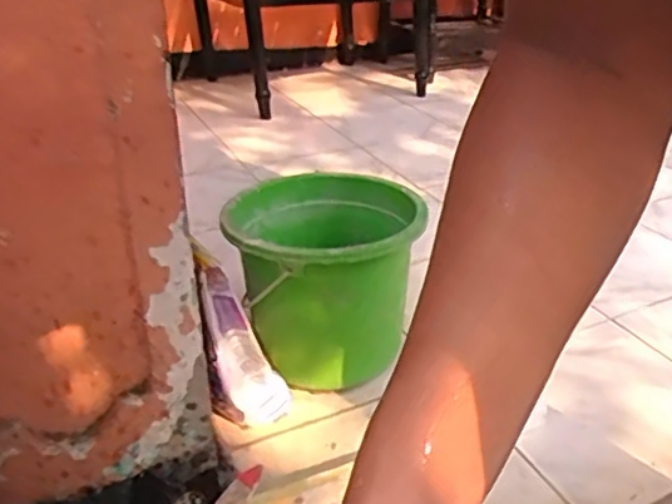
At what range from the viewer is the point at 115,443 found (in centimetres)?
71.4

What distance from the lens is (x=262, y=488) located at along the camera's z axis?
78.8 centimetres

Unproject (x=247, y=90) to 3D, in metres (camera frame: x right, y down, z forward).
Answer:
(-0.278, -0.522, 2.317)

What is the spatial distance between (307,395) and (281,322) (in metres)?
0.110

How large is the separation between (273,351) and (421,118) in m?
1.449

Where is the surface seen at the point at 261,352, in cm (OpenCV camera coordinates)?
(-8.6, 12.0, 89.0)

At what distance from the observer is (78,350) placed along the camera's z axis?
67.6cm

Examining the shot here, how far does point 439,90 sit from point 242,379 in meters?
1.800

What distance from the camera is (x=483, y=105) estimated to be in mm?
347

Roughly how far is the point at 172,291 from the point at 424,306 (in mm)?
394

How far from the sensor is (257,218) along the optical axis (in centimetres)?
100.6

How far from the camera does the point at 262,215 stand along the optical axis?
101.1 centimetres

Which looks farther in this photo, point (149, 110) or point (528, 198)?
point (149, 110)

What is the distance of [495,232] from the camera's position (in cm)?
31.6

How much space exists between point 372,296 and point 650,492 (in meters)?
0.397

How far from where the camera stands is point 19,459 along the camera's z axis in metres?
0.683

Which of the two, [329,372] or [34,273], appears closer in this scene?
[34,273]

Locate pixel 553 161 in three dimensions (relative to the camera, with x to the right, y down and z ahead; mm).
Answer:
(98, -41, 310)

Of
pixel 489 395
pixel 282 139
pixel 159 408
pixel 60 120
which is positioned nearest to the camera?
pixel 489 395

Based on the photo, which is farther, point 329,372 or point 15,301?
point 329,372

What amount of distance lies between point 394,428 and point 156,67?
40.6 centimetres

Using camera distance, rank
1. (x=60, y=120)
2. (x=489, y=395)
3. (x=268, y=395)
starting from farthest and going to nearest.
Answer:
1. (x=268, y=395)
2. (x=60, y=120)
3. (x=489, y=395)

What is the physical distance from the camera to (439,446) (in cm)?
29.0
